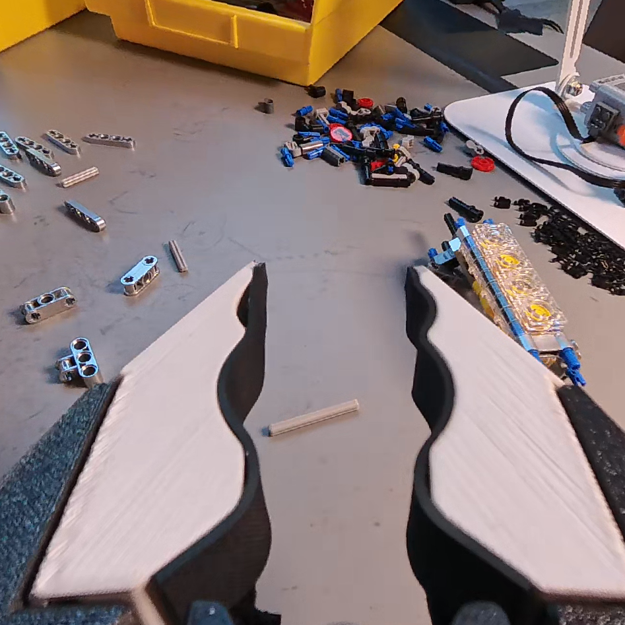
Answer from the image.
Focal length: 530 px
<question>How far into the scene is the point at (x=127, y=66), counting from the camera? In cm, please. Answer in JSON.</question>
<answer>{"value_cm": 45.1}</answer>
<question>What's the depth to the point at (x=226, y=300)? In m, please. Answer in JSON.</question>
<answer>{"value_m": 0.119}</answer>
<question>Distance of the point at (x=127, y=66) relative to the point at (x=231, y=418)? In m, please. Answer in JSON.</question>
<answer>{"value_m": 0.442}</answer>
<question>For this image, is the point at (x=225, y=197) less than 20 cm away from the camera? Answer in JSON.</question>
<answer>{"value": false}</answer>
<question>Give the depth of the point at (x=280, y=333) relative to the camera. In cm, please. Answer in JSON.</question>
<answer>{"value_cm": 25.5}</answer>
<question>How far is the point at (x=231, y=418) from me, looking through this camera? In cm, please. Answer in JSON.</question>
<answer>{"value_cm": 9.0}</answer>
